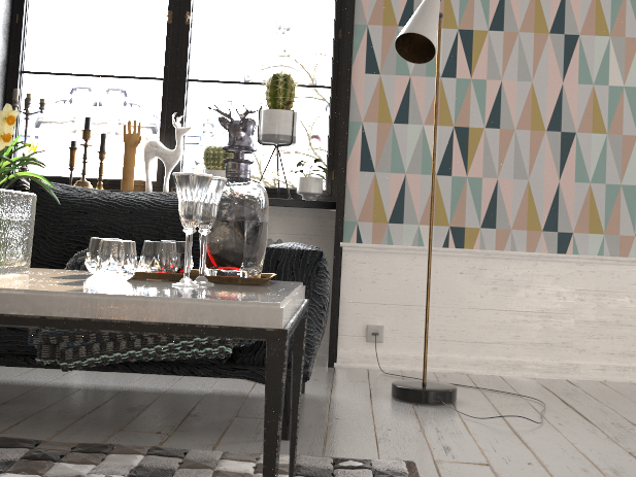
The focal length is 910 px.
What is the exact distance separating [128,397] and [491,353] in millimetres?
1844

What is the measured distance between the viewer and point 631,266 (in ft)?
14.5

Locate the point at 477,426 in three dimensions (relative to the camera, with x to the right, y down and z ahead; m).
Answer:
(0.55, 0.64, 3.20)

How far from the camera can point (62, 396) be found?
11.0 feet

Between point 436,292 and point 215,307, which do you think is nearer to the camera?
point 215,307

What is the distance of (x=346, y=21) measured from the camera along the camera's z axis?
443cm

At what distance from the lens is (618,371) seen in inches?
173

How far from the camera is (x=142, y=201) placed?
3.41 meters

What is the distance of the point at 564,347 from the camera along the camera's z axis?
4427mm

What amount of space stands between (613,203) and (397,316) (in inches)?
47.0

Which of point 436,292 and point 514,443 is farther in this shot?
point 436,292

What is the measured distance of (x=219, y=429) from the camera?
2.94 meters

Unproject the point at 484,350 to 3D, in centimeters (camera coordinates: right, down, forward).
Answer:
(81, 54, 444)

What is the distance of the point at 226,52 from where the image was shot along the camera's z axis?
35.5m

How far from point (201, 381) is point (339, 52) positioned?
186cm

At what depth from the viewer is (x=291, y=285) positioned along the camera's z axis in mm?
2047

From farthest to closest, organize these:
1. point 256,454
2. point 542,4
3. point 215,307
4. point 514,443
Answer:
point 542,4 → point 514,443 → point 256,454 → point 215,307

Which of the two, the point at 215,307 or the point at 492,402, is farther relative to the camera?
the point at 492,402

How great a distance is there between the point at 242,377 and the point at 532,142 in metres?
2.26

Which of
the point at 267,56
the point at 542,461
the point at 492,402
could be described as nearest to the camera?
the point at 542,461

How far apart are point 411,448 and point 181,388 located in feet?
3.83

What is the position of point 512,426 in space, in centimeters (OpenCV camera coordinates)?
(68, 65, 321)

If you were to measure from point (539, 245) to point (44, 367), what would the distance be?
2525 mm
